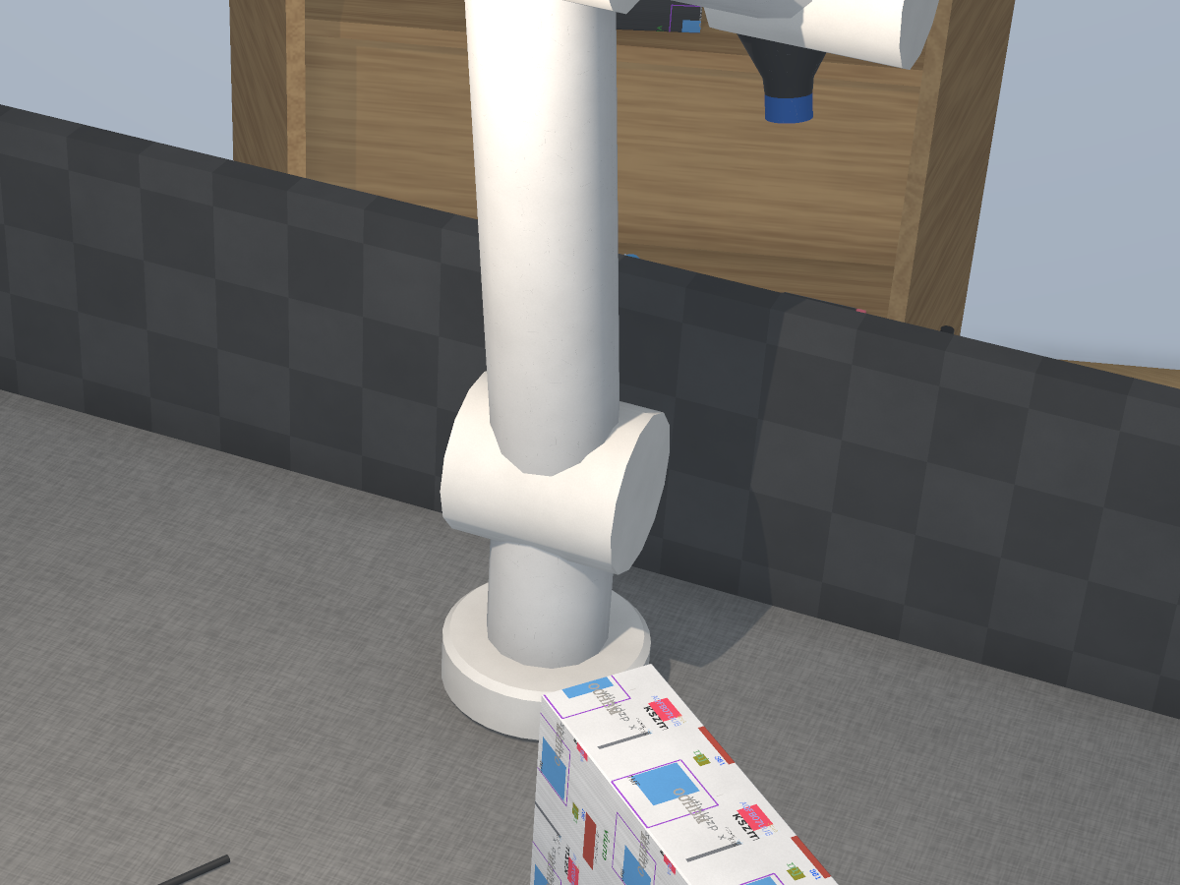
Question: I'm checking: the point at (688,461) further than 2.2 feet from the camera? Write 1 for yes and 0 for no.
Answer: 1

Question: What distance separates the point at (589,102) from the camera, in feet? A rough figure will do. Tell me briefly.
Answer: The point at (589,102) sits about 4 feet away.

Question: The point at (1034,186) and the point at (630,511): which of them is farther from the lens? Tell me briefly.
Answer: The farther one is the point at (1034,186).

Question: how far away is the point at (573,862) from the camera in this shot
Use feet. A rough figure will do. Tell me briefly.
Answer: The point at (573,862) sits about 4 feet away.

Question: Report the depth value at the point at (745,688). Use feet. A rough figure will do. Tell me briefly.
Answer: I'd say 5 feet.

